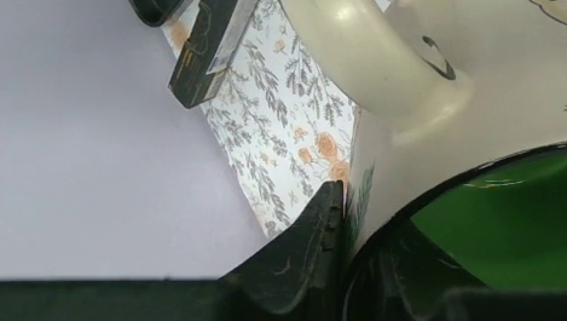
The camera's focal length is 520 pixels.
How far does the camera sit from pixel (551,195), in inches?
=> About 6 in
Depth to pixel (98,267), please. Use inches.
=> About 23 in
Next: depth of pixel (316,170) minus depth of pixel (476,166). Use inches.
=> About 20 in
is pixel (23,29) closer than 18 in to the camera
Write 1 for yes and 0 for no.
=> 0
